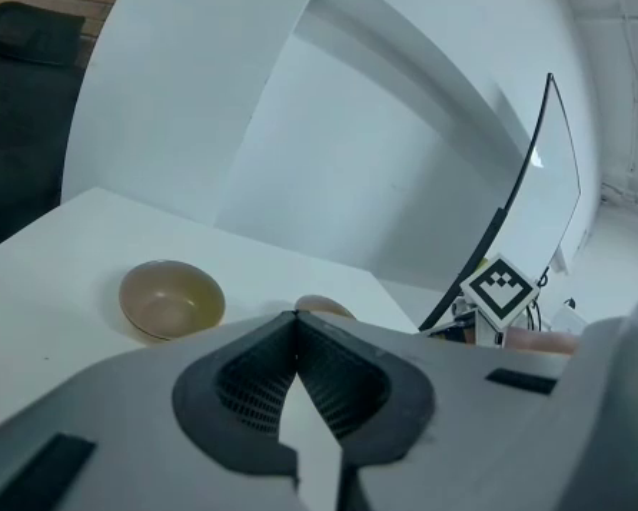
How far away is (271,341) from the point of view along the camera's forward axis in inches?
3.55

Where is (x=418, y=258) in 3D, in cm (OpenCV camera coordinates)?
(46.6, 2.4, 100.2)

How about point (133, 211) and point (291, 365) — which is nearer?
point (291, 365)

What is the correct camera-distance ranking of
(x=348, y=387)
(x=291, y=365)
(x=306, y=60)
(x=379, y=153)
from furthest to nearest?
(x=379, y=153), (x=306, y=60), (x=291, y=365), (x=348, y=387)

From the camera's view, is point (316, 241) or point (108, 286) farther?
point (316, 241)

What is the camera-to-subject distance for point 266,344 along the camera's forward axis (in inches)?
3.44

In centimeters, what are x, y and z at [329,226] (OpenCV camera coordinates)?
(3.9, -10.0, 76.3)

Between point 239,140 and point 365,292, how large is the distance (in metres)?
0.476

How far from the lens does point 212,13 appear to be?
0.222m

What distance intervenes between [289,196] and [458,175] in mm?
748

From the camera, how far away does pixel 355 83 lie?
53.0cm

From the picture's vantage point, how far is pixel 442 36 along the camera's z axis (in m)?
0.388

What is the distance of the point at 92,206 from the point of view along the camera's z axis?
0.877 ft

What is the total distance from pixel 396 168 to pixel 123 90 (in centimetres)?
83.4

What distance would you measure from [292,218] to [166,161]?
42.4cm

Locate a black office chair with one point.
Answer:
(2, 133)

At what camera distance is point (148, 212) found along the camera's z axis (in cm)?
36.1

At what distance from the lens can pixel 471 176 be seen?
869mm
